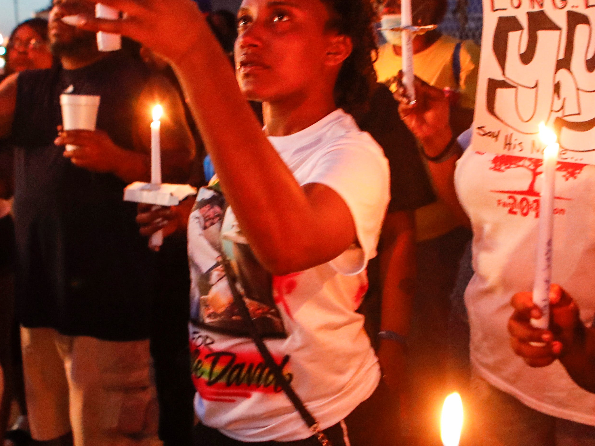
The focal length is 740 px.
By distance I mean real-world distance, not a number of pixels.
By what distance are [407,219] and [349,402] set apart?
0.97 meters

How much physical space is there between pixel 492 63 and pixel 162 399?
293cm

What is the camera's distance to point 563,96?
6.64ft

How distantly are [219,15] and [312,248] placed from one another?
427 cm

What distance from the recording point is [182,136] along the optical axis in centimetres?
345

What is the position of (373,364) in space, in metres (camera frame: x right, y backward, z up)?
(0.21, -2.05, -0.39)

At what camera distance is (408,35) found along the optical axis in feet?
7.31

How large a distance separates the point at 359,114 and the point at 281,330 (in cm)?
77

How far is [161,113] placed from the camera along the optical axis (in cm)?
321

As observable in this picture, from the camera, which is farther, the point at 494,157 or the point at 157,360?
the point at 157,360

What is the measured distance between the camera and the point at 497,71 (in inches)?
84.3

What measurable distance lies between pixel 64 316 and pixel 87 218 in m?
0.45

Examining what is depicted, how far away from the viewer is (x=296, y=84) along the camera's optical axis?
192 cm

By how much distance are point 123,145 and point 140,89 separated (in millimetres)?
281

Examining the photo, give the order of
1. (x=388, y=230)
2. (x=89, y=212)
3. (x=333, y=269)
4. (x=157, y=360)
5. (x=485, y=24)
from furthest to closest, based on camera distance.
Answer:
(x=157, y=360), (x=89, y=212), (x=388, y=230), (x=485, y=24), (x=333, y=269)

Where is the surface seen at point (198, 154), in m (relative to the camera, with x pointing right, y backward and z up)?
(-0.59, -4.40, 0.41)

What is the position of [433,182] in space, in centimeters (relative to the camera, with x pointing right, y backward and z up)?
(49, -274, 15)

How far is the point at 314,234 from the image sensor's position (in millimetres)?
1447

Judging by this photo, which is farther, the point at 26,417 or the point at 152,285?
the point at 26,417

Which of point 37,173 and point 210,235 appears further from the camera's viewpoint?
point 37,173

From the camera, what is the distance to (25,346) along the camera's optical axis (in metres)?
3.54

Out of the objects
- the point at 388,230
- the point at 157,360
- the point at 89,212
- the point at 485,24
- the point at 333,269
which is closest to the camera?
the point at 333,269

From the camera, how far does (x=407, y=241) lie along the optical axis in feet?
8.85
